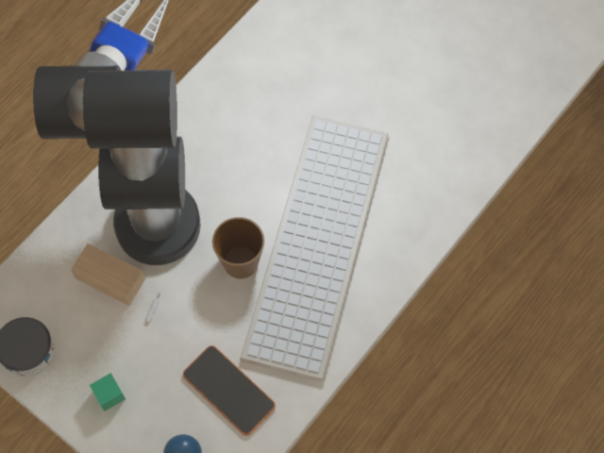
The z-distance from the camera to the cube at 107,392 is 1.7 meters.
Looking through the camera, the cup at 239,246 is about 1.8 meters away.
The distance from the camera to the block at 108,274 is 1.7 meters.
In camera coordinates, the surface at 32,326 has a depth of 1.7 meters.
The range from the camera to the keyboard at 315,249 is 1.8 meters.
